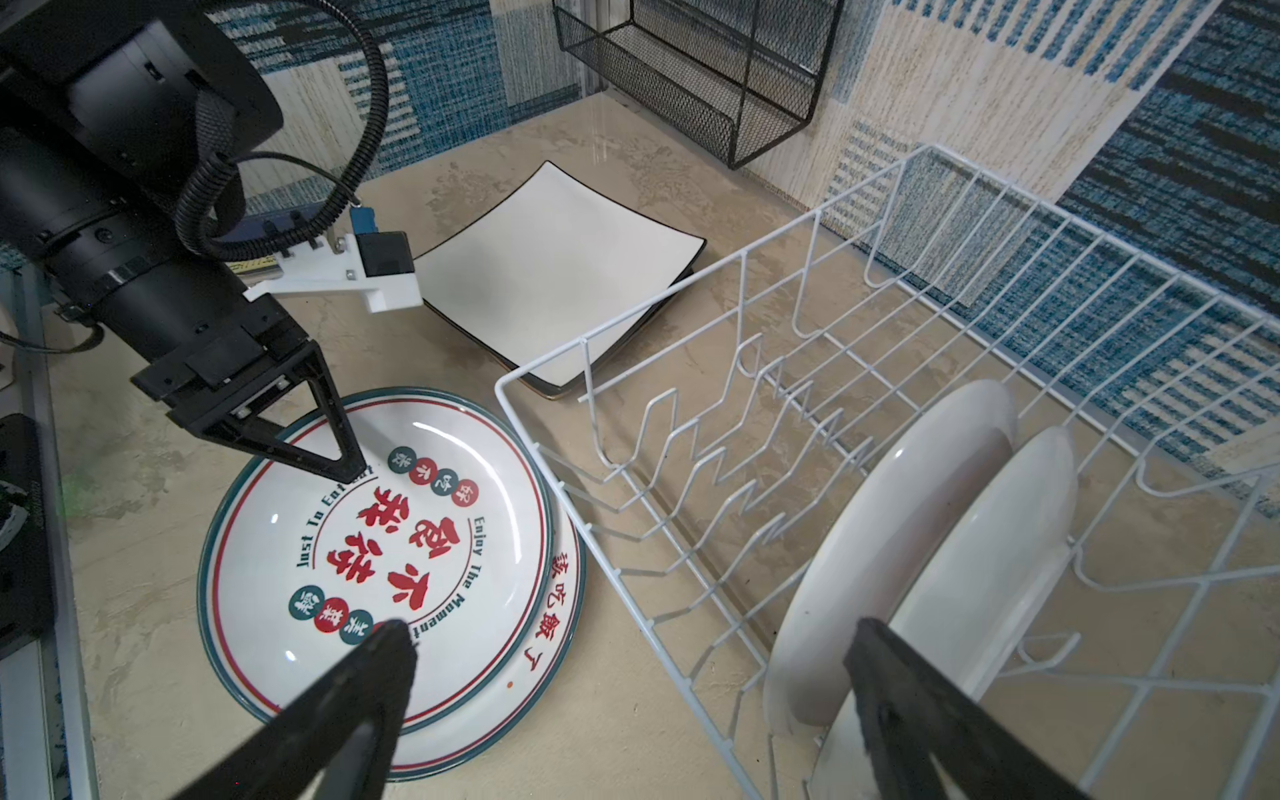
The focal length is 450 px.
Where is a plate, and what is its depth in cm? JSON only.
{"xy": [424, 543], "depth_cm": 31.7}
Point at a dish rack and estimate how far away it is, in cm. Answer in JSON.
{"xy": [709, 454], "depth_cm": 36.2}
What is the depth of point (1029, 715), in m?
0.279
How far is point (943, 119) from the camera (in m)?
0.422
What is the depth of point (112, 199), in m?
0.204
